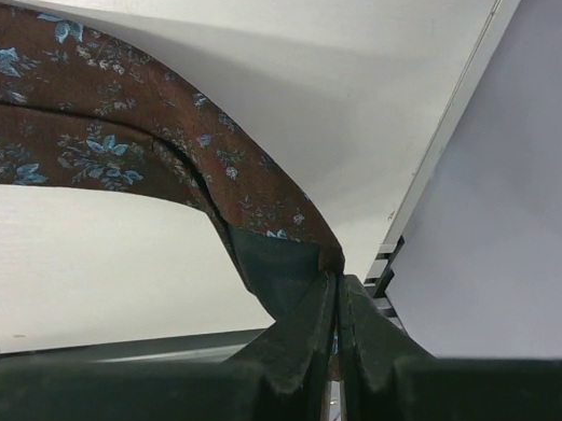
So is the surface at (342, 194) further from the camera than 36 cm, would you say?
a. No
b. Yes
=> a. No
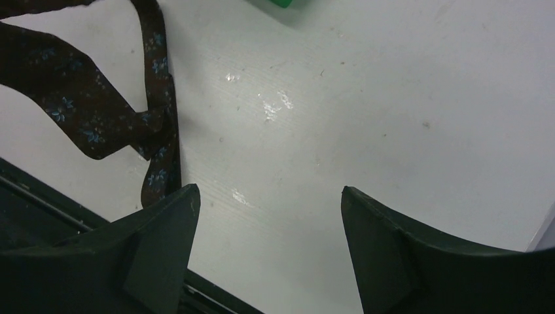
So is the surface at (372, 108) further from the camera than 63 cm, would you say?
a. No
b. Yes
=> a. No
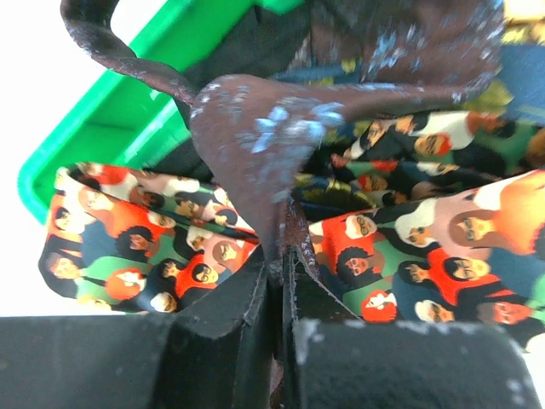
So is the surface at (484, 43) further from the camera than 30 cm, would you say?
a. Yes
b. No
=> b. No
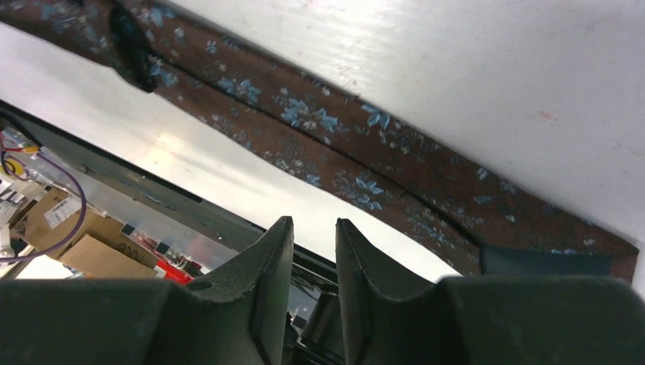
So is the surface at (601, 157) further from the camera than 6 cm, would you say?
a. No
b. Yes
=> b. Yes
